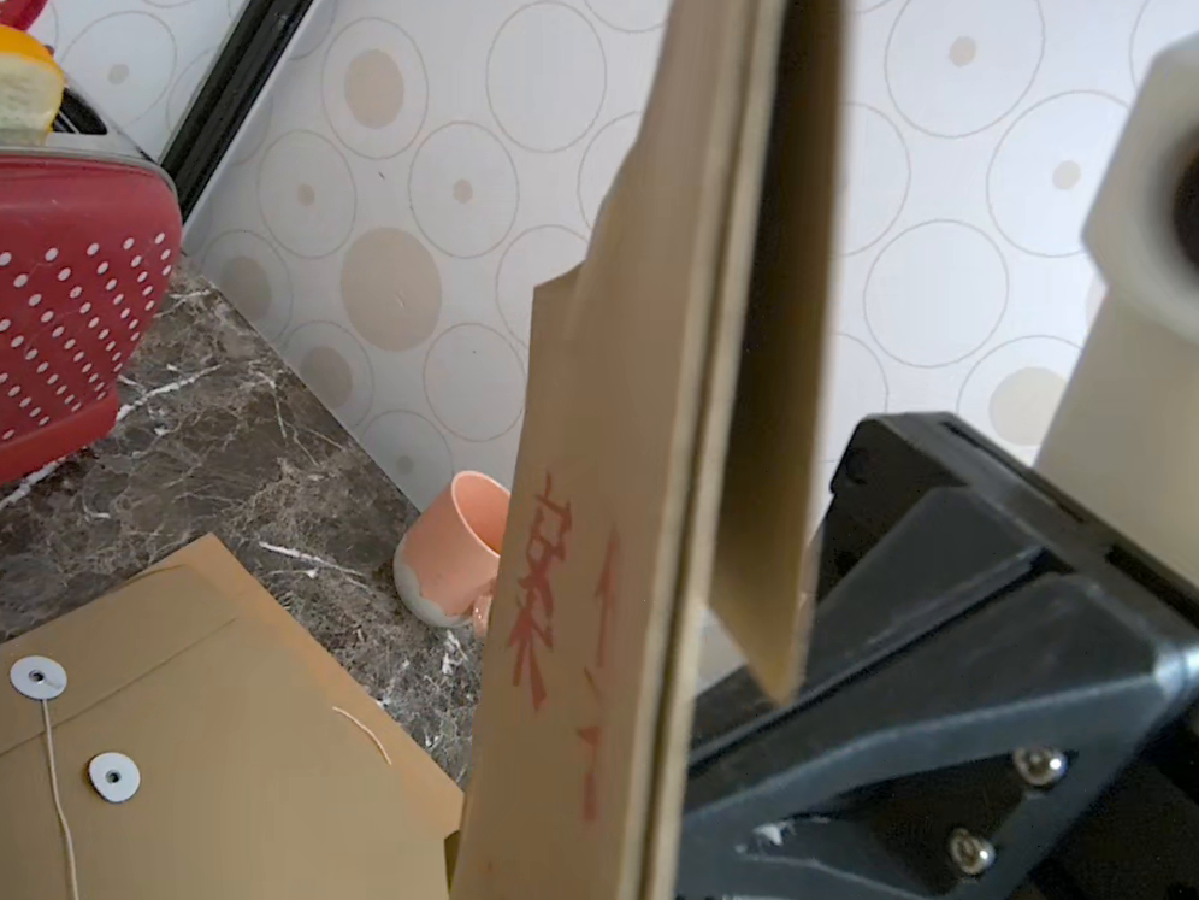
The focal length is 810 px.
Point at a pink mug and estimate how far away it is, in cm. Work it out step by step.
Pixel: (448, 556)
Edge pixels: (435, 626), (460, 472)
Apparent size = √((460 − 435)² + (626 − 472)²) = 156 px
Actual size ≈ 11.5 cm
Depth = focal length × actual size / apparent size = 810 × 11.5 / 156 = 59.7 cm
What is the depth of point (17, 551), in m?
0.445
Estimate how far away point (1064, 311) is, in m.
0.615
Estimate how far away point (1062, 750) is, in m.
0.119
